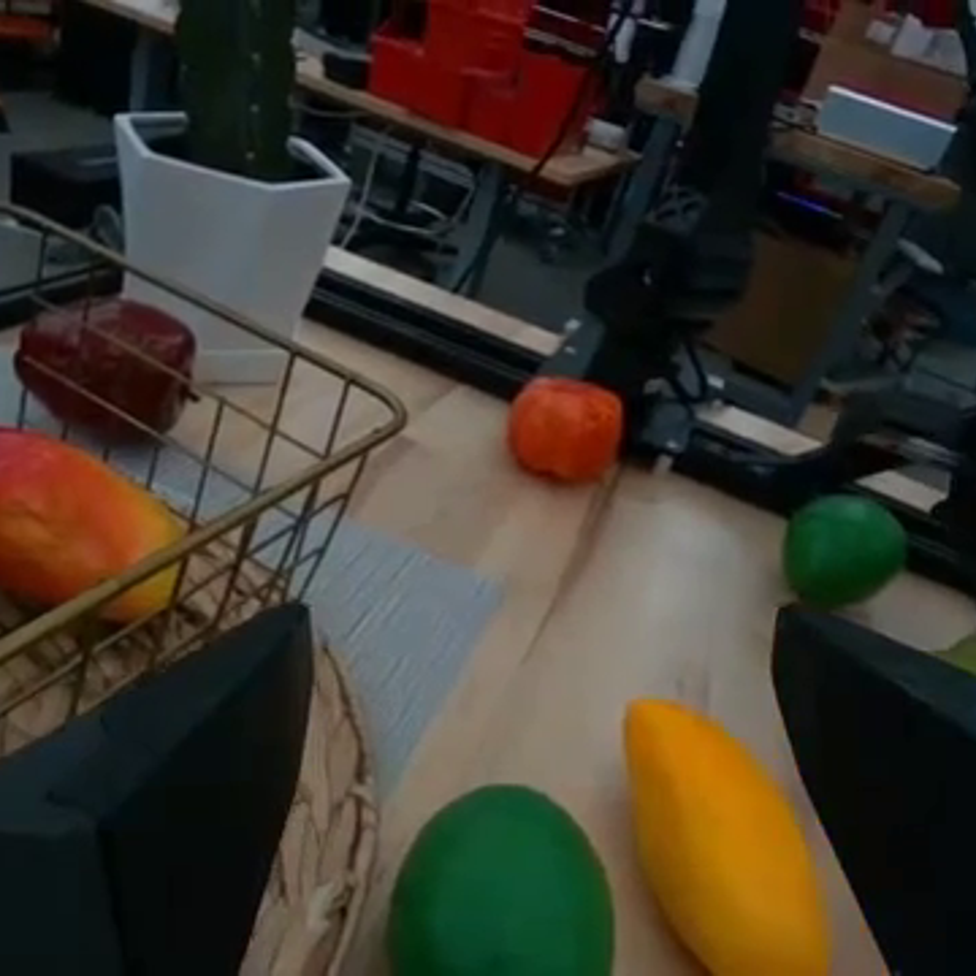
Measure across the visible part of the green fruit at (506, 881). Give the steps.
Physical size ≈ 6.5 cm
Opposite edges: (397, 881), (605, 881)
Apparent size = 605 − 397 = 208 px
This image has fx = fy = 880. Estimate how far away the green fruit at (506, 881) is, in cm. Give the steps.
Depth = focal length × physical size ÷ apparent size = 880 × 6.5 ÷ 208 = 27.5 cm
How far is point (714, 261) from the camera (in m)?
0.583
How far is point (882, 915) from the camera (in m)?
0.085
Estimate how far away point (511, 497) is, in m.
0.567
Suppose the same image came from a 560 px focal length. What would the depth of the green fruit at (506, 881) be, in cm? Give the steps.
Depth = focal length × physical size ÷ apparent size = 560 × 6.5 ÷ 208 = 17.5 cm
